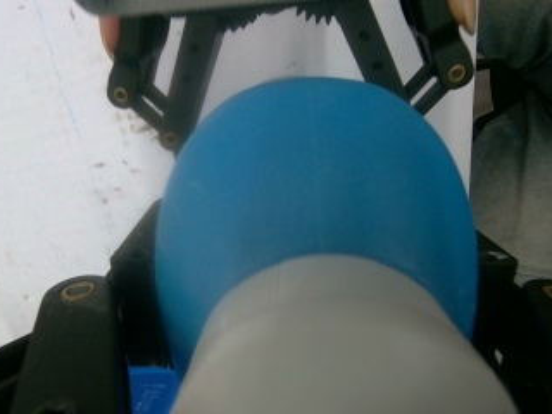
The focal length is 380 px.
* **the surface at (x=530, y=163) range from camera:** 0.40 m
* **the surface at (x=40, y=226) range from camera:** 0.33 m
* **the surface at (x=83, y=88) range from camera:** 0.28 m
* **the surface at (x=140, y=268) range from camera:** 0.09 m
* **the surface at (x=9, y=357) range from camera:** 0.08 m
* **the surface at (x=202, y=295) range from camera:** 0.08 m
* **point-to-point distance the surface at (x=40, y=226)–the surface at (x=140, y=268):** 0.30 m
